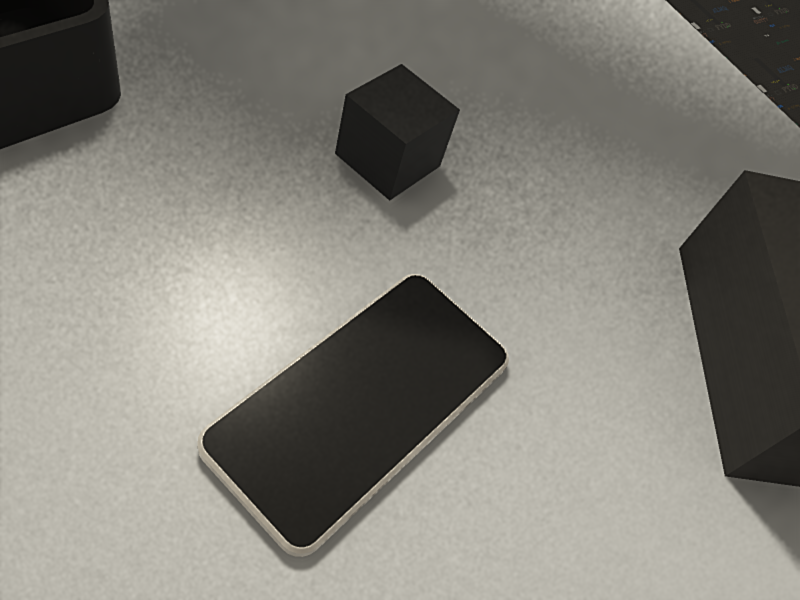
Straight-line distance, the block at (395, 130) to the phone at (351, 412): 15.2 cm.
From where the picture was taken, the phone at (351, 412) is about 33.7 cm away.
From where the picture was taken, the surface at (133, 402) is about 32.7 cm away.
